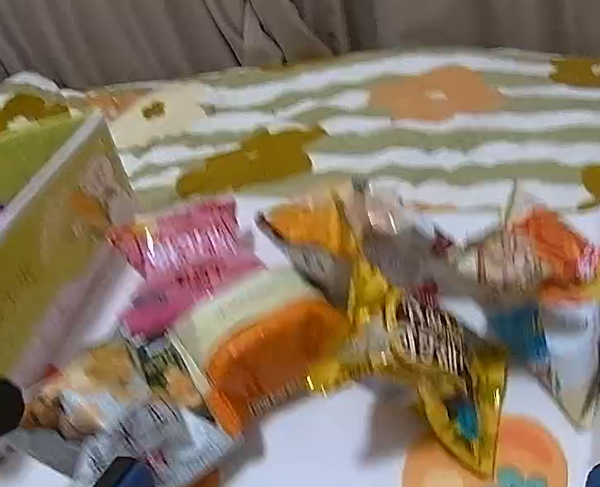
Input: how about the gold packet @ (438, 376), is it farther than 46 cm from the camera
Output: no
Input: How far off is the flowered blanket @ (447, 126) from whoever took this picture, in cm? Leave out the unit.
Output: 91.4
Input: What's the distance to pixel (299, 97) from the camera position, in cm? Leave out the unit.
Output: 115.6
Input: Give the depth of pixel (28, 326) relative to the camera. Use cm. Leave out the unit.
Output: 34.6
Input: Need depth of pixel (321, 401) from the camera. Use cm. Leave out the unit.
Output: 29.8
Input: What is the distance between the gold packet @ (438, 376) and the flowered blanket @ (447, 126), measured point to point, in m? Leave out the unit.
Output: 0.765
